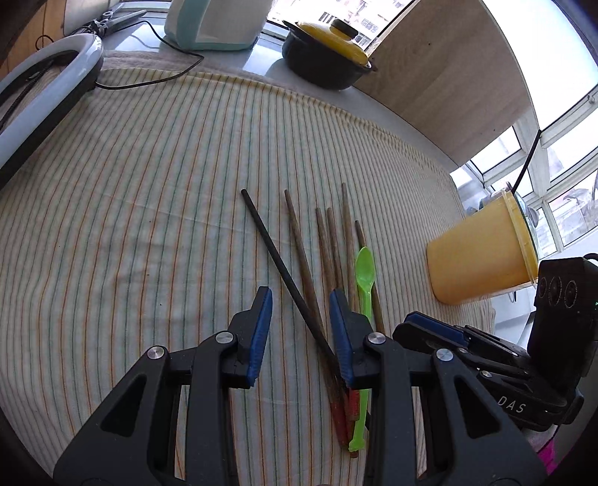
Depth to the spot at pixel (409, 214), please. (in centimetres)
29 cm, roughly.
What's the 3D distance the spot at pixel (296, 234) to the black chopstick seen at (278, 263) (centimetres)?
Around 3 cm.
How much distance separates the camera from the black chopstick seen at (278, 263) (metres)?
Roughly 0.16 m from the viewpoint.
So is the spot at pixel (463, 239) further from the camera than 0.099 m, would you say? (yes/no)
yes
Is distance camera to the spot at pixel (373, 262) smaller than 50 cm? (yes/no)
yes
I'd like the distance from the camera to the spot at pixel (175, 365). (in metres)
About 0.06 m from the camera.
